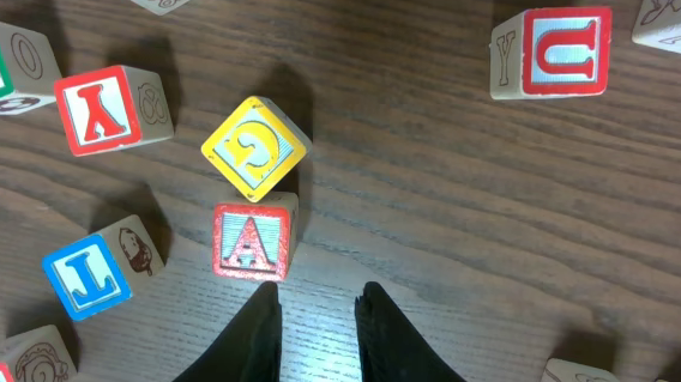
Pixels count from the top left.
Straight-line distance, gripper fingertips to the block at column 258, row 144? No need to be exact.

Around 69 millimetres

My fingers vs the blue-faced cube at column 103, row 268: how far apart, left to right? No need to be exact.

Left by 85 millimetres

how much further does the gripper need to advance to be level with the blue-faced cube at column 103, row 268
No need to be exact.

Around 52 millimetres

